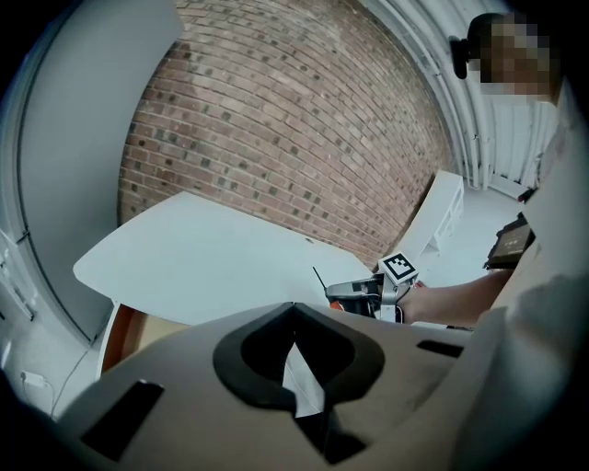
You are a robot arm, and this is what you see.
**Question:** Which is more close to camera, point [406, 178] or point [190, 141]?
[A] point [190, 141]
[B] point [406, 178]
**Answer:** A

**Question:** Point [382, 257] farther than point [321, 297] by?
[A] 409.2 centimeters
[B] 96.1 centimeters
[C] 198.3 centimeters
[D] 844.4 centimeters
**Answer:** B

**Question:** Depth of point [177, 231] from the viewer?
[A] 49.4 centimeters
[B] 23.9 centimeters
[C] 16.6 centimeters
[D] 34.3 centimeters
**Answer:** D

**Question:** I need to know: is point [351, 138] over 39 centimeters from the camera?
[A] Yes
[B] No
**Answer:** A

